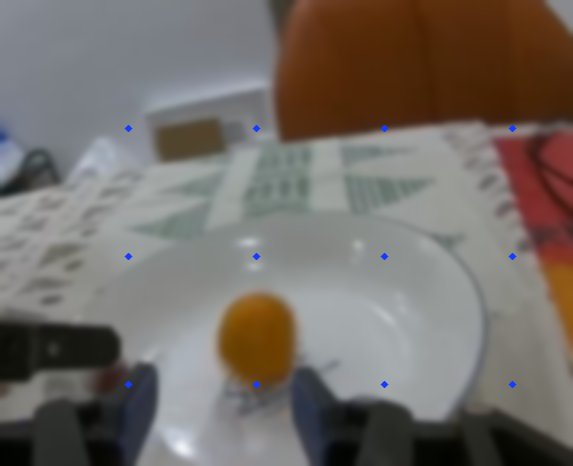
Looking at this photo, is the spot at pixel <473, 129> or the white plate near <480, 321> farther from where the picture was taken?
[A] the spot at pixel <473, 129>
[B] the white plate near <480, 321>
[A]
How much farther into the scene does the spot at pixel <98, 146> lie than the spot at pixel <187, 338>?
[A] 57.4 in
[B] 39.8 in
[A]
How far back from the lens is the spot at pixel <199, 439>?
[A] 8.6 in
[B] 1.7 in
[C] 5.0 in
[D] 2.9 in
[A]
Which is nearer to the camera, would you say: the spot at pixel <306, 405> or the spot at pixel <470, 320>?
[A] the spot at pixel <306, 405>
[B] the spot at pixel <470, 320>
[A]
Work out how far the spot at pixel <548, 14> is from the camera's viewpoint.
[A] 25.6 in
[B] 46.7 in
[A]
